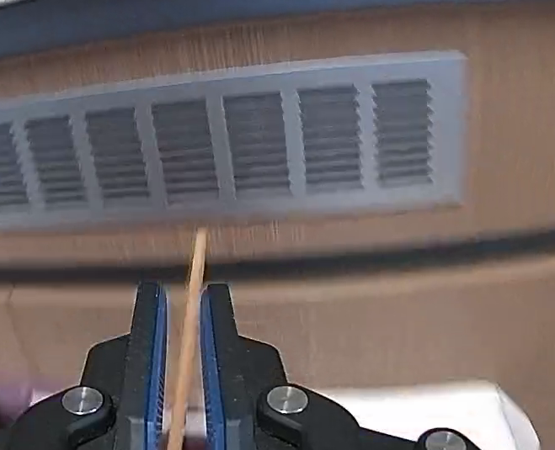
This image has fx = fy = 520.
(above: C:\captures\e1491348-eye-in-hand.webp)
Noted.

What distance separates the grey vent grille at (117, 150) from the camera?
26.7 cm
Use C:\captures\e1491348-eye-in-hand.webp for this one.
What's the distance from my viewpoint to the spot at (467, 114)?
25.4 cm
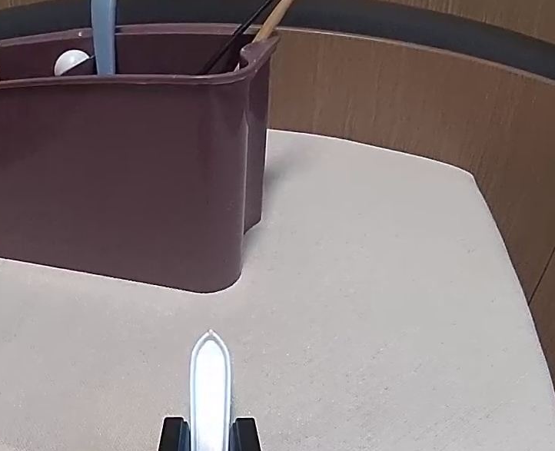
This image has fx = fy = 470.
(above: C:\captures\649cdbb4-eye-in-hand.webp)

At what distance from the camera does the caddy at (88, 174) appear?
19.1 cm
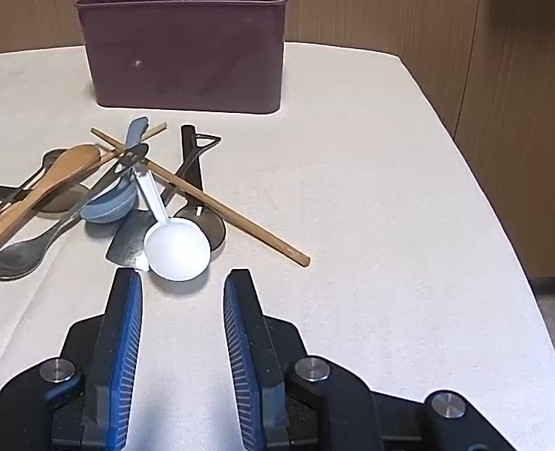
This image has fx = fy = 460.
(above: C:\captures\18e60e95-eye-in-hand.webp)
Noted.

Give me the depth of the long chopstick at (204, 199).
29.7 cm
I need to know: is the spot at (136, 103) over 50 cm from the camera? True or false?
false
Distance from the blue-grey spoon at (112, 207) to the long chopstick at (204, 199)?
6.1 cm
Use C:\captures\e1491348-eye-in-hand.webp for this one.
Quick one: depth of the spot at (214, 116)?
25.7 cm
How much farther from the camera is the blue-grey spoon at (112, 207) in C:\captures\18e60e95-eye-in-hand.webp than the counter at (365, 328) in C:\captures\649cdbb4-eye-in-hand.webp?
6.0 cm
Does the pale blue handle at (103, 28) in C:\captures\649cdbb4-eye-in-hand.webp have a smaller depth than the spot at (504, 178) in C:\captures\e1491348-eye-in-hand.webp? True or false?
true
